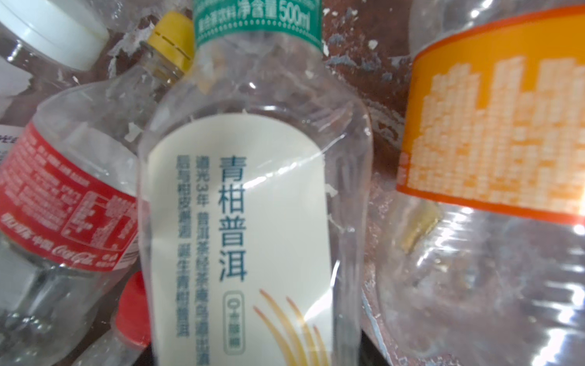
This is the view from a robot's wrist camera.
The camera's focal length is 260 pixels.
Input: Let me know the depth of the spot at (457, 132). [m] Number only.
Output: 0.068
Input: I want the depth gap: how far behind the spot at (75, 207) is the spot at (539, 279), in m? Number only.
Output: 0.043
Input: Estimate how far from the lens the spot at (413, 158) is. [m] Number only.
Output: 0.076
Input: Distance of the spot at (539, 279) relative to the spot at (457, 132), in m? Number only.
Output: 0.094
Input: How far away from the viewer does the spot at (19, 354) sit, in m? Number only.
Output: 0.089
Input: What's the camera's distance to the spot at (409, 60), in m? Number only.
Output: 0.117
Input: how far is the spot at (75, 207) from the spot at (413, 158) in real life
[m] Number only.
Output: 0.105
